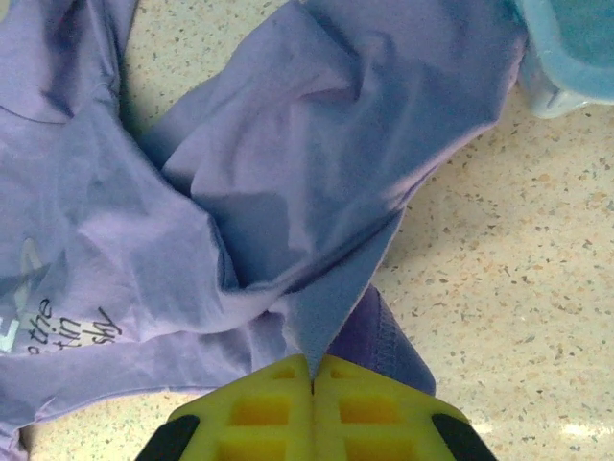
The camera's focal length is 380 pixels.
distance from camera to the point at [356, 130], in centimetres?
Answer:
About 17.1 centimeters.
Between the point at [234, 177] and the point at [328, 222], what's the distance, in centimetres?
Answer:
About 6.1 centimeters.
depth of the point at [59, 72] relative to the point at [389, 109], how much more
Use centimetres.
Answer:
About 9.5 centimeters.
Measure the straight-line distance from the point at [59, 72] to the point at [114, 35]. Use centimetres.
Answer:
About 5.0 centimeters.
Determine whether the point at [114, 35] is located at a distance greater than 60 centimeters from the camera. (Y/N)
Answer:
N.
If I drew a straight line from the point at [356, 130] to the point at [214, 350], how long would it be, in centimetres?
Answer:
About 14.9 centimeters.
Checking: how far is the point at [214, 350] from my camera right now, in centimetres?
Answer:
About 22.3 centimeters.
Which is further off, the point at [234, 177] or the point at [328, 222]?
Answer:
The point at [234, 177].
